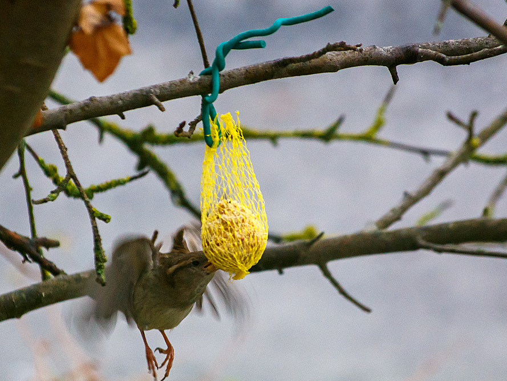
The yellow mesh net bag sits 758 millimetres from the camera.
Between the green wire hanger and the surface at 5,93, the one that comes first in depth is the surface at 5,93.
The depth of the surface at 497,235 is 1039 millimetres.
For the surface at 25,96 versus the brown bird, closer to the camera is the surface at 25,96.
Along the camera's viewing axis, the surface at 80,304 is 850 millimetres out.
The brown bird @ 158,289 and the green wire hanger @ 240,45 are 249 millimetres apart.
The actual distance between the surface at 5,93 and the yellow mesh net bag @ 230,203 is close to 259 millimetres.
